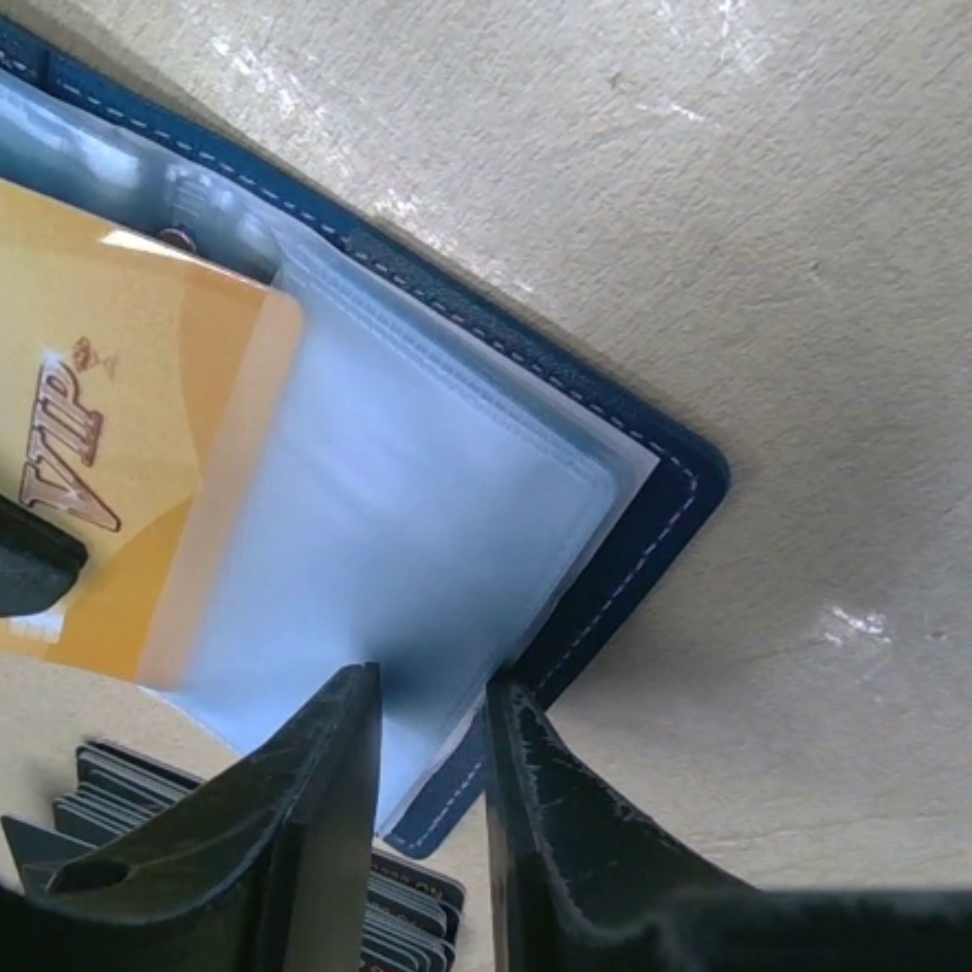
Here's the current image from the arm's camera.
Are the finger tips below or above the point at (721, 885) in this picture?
above
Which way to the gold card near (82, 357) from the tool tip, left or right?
left
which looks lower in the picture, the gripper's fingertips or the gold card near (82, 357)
the gripper's fingertips
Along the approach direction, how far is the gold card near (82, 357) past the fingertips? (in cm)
2.5
